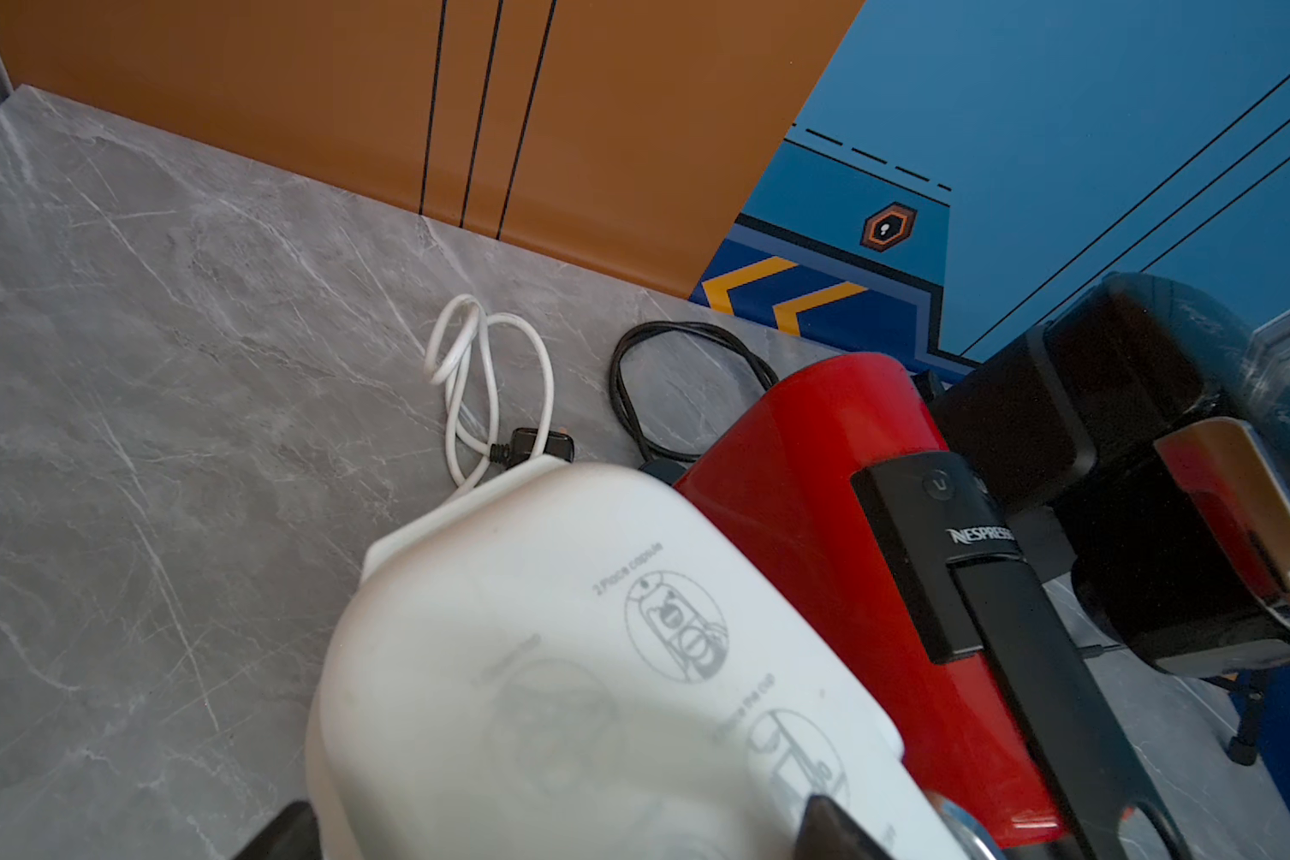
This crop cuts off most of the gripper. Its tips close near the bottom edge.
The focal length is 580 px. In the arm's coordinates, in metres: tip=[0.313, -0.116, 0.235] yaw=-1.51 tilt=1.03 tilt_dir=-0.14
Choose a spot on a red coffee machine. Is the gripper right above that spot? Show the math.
Red coffee machine: at (833, 486)
Where the gripper would land: (562, 829)
Gap right in the picture ≈ 0.137 m
Gap up in the picture ≈ 0.123 m
Picture right, in the arm's axes = (cos(yaw), sin(yaw)) = (cos(-1.51), sin(-1.51)) = (0.061, -0.998)
Picture up, in the arm's axes = (-sin(yaw), cos(yaw)) = (0.998, 0.061)
Move = gap right * picture right + gap up * picture up = 0.137 * (0.061, -0.998) + 0.123 * (0.998, 0.061) = (0.131, -0.129) m
Goal = tip + move = (0.313, -0.116) + (0.131, -0.129) = (0.444, -0.245) m
Distance to move = sqrt(0.131^2 + (-0.129)^2) = 0.184 m
Lined up (within 0.02 m)? 0.184 >= 0.02, so no
